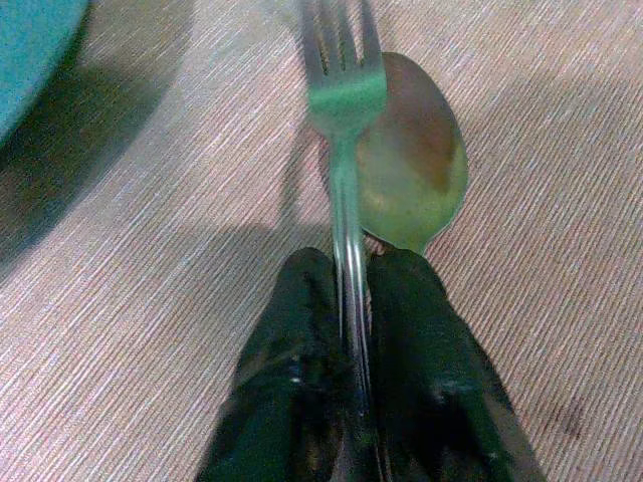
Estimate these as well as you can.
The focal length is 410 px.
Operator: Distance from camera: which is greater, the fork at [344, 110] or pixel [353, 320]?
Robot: That would be the fork at [344, 110].
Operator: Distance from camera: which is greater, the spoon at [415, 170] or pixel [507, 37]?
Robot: That would be pixel [507, 37].
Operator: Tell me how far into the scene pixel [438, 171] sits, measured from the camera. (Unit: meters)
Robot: 0.107 meters.
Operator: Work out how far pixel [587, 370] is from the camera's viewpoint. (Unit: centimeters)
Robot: 9.4 centimeters, roughly.
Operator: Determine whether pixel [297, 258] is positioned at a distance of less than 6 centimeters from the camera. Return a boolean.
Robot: false
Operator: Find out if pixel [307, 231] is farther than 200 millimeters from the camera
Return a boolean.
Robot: false
